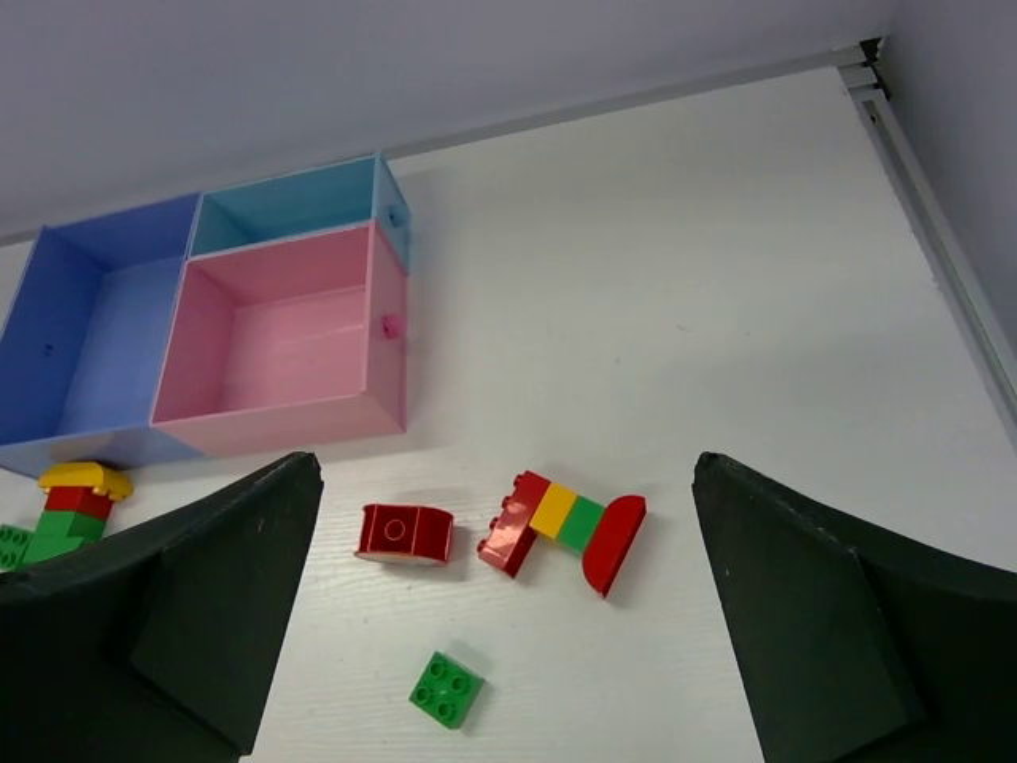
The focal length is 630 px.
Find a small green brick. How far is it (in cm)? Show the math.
Pixel: (445, 689)
Endpoints: (430, 716), (463, 665)
Size in pixels = √((463 - 430)² + (716 - 665)²) = 61 px
True size ≈ 3.4 cm
Depth = focal length · true size / size in pixels = 630 · 3.4 / 61 = 35.1 cm
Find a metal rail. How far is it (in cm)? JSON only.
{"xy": [938, 239], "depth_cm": 45.7}
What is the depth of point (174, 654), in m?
0.087
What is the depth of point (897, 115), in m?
0.554
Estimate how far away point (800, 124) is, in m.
0.523
